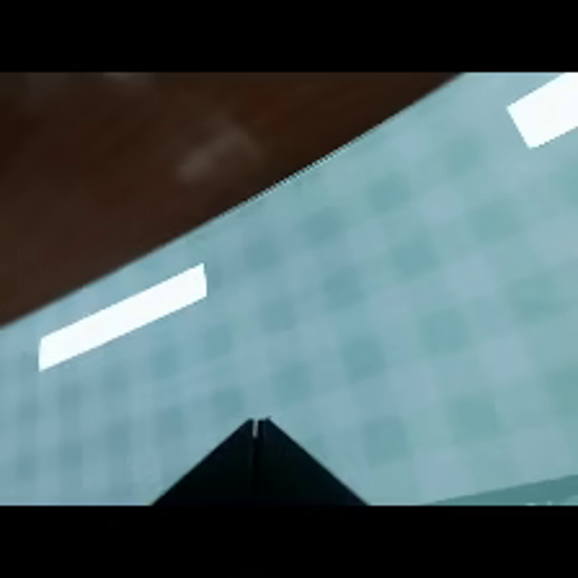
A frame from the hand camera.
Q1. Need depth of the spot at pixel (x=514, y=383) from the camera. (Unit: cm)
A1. 47.7 centimeters.

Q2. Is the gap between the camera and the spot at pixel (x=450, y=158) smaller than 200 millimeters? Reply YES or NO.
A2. NO.

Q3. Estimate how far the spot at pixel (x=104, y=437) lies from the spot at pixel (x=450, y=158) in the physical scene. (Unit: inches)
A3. 19.1 inches.

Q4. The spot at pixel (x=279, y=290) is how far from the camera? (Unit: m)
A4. 0.621 meters.

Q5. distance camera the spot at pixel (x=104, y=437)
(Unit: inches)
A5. 27.6 inches.

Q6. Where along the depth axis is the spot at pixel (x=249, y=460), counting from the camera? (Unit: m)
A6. 0.160 meters.

